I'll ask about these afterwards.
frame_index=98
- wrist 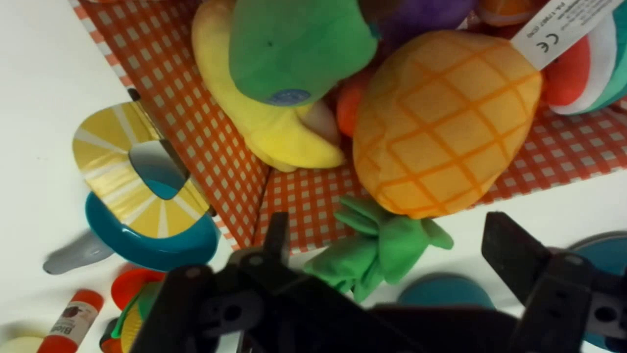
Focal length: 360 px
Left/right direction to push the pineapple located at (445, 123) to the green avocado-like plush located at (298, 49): left.
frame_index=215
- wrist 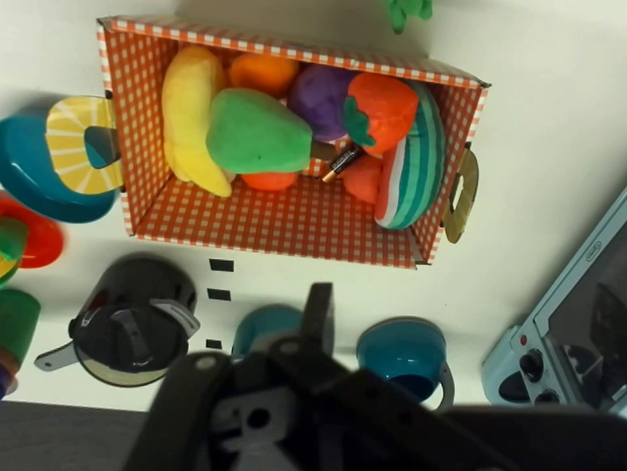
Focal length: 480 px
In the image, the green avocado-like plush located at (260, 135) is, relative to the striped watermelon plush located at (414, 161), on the left.
